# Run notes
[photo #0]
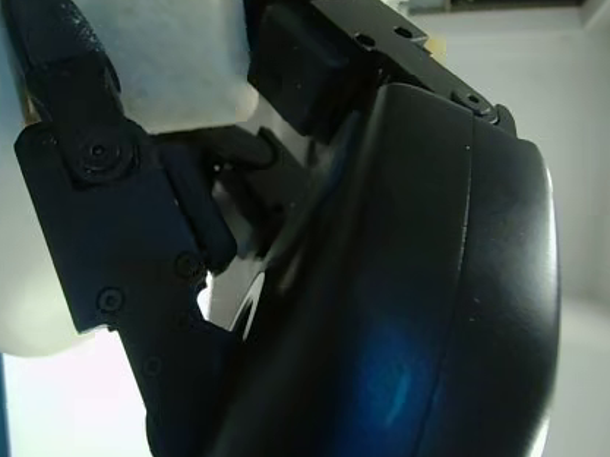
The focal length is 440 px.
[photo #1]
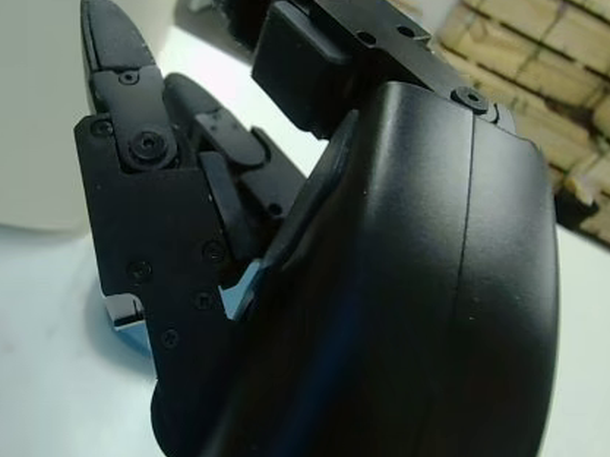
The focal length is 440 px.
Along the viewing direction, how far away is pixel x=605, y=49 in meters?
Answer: approximately 3.02 m
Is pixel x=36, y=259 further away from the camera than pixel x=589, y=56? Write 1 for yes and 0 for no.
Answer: 0
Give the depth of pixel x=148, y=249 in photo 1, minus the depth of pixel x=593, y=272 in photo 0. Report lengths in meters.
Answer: -4.33 m
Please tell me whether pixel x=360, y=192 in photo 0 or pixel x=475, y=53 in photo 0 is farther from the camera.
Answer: pixel x=475, y=53 in photo 0
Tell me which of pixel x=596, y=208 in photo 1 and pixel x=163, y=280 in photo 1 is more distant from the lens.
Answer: pixel x=596, y=208 in photo 1
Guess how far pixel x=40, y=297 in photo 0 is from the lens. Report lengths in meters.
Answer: approximately 0.11 m
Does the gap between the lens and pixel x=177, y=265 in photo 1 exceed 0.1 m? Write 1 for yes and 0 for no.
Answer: 0
